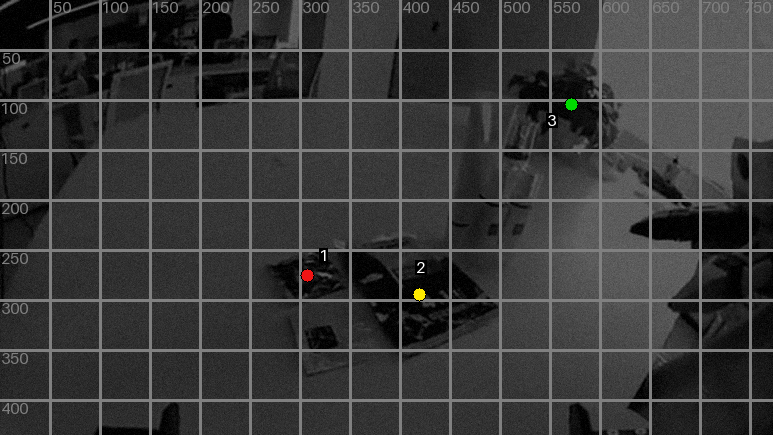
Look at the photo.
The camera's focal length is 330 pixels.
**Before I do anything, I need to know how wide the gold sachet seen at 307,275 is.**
5.9cm

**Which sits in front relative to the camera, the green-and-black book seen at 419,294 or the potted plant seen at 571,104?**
the green-and-black book

